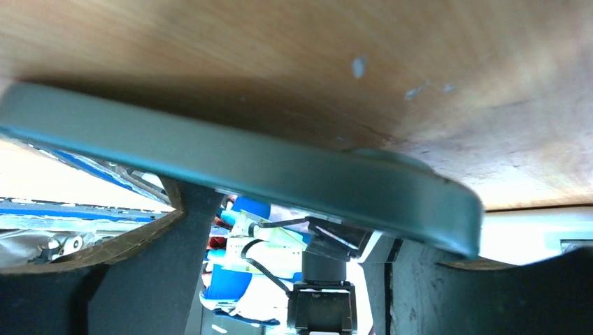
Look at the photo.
Which has the lower depth value, the surface at (154, 315) or the surface at (441, 289)? Reply in plain English.
Pretty sure it's the surface at (441, 289).
Which has the lower depth value, the surface at (415, 301) or the surface at (312, 262)? Reply in plain English.
Pretty sure it's the surface at (415, 301).
Which has the lower depth value, the surface at (131, 278) or the surface at (519, 281)? Reply in plain English.
Pretty sure it's the surface at (519, 281).
Let me know the depth of the surface at (519, 137). Measure in inches. Reply in plain English.
Close to 2.3 in.
Roughly how far is the surface at (154, 315) from the surface at (519, 137) in the actual scene? Measure in inches. Reply in plain English.
Around 4.2 in.
Estimate the true distance between the surface at (441, 289) and the surface at (415, 301). Measure in inches. Reply in plain English.
~0.6 in
Distance, the surface at (131, 278) to the surface at (312, 262)? Measure in inches. Reply in plain English.
It comes to 13.5 in.
